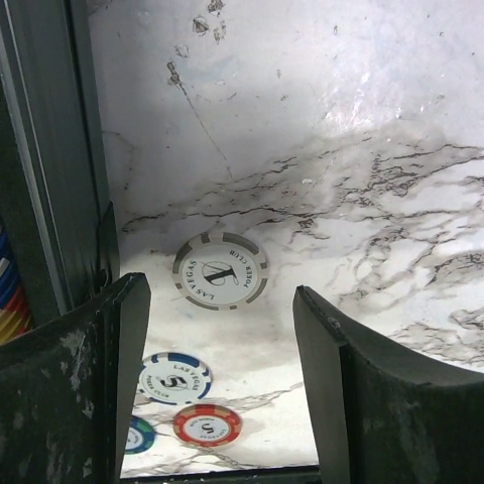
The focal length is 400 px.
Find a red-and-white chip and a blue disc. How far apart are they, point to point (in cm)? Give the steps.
Red-and-white chip: pixel (204, 426), depth ≈ 23.0 cm
Blue disc: pixel (141, 436), depth ≈ 23.5 cm
Gap across the image ≈ 3.9 cm
Depth gap = 23.5 - 23.0 = 0.5 cm
Straight-line distance = √(gap across the image² + depth gap²) = √(3.9² + 0.5²) = 3.9 cm
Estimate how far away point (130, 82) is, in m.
0.126
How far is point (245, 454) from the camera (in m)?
0.252
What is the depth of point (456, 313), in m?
0.183
